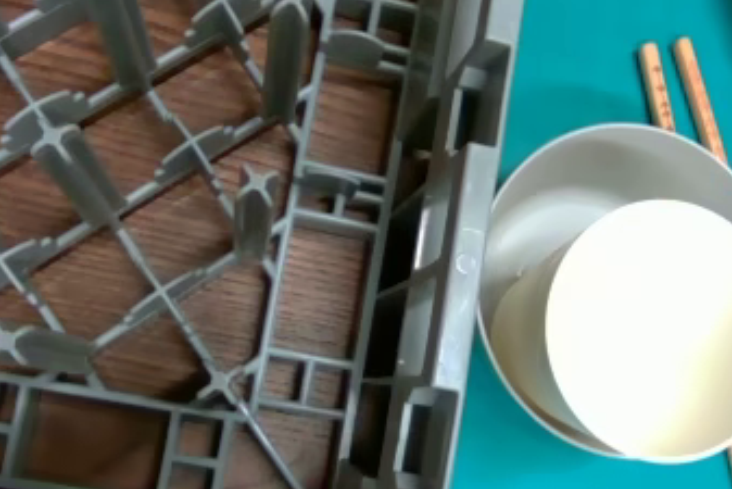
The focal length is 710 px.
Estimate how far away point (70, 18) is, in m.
0.26
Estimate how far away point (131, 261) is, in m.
0.27
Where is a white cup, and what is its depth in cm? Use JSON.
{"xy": [639, 322], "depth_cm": 20.6}
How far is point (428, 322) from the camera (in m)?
0.20
